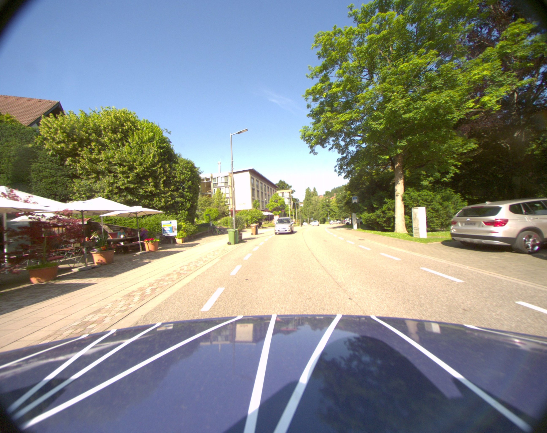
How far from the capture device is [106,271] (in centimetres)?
678

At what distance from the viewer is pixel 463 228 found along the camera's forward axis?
22.9 feet

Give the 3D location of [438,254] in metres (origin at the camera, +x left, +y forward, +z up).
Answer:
(-6.15, 7.23, -1.36)

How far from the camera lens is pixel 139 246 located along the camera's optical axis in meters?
10.4

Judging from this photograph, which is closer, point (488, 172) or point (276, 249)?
point (276, 249)

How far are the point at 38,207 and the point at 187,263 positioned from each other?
5391 millimetres

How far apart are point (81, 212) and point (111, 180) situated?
863 centimetres

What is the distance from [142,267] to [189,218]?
9.74 m

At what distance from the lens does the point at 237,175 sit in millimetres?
50988

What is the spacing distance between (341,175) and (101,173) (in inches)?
808

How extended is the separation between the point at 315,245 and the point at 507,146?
2717 centimetres

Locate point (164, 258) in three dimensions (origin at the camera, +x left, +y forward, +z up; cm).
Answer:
(498, 871, -181)

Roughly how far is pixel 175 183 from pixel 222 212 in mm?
23962

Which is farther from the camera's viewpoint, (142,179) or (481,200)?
(481,200)

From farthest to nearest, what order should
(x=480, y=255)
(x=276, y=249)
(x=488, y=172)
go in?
(x=488, y=172) > (x=276, y=249) > (x=480, y=255)

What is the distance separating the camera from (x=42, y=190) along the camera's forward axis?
38.3 ft

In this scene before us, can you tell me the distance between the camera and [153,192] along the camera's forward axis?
13918 millimetres

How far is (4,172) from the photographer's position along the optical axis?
36.4ft

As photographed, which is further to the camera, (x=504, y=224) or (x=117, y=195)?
(x=117, y=195)

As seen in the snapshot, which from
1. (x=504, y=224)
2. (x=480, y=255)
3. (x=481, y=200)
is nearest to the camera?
(x=504, y=224)

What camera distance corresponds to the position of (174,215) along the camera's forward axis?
595 inches

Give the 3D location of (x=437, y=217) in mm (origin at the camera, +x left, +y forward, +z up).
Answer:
(-11203, 13216, 56)

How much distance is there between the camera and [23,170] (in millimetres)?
11371
